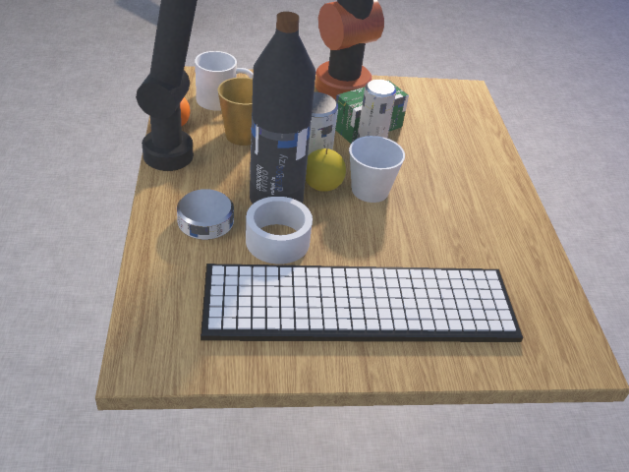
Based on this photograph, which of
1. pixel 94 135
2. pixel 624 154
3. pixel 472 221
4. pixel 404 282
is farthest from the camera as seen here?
pixel 624 154

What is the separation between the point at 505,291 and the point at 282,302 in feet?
1.068

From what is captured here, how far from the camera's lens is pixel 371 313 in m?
0.925

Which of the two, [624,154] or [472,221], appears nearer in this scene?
[472,221]

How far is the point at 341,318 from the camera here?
916 mm

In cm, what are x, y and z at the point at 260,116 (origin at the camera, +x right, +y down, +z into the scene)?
(-7.6, -17.0, 96.9)

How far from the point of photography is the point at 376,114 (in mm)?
1143

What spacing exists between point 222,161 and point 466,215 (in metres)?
0.421

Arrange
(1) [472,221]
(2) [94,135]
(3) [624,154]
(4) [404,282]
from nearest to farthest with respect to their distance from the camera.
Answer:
(4) [404,282] < (1) [472,221] < (2) [94,135] < (3) [624,154]

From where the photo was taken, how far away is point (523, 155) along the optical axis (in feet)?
8.327

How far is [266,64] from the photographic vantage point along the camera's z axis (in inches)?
36.35

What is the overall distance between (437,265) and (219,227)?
333 millimetres

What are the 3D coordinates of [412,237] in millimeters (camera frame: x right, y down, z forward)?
(154, 2, 1070)

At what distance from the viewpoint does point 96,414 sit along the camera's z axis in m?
1.606

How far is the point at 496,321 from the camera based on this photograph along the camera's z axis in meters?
0.934

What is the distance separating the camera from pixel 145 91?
1.041m

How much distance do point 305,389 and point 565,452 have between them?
1.055 meters

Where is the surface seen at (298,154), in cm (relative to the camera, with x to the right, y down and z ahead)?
(-2.4, -12.1, 101.4)

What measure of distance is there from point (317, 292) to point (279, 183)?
19.3 cm

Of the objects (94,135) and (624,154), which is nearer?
(94,135)

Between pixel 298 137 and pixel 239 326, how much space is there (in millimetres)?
290

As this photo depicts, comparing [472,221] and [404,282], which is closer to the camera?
[404,282]

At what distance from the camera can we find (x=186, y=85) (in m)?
1.081
